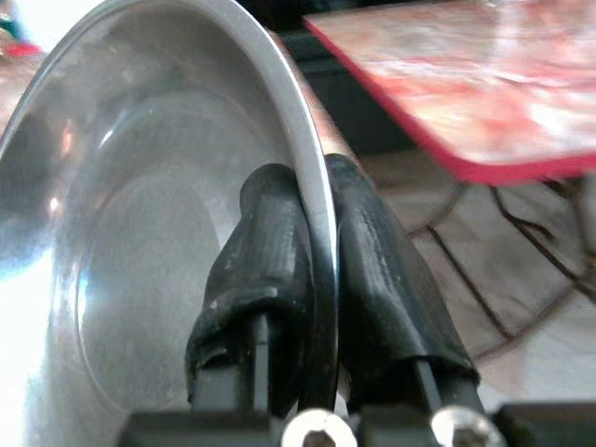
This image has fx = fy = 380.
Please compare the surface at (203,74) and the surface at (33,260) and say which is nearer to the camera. the surface at (203,74)
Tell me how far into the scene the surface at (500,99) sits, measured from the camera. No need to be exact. approx. 0.35 m
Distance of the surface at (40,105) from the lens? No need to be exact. approx. 0.16 m
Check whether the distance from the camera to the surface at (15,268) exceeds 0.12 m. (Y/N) Y
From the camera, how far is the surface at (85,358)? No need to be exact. approx. 0.15 m
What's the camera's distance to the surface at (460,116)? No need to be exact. approx. 0.32 m
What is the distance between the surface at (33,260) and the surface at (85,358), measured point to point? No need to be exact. approx. 0.05 m
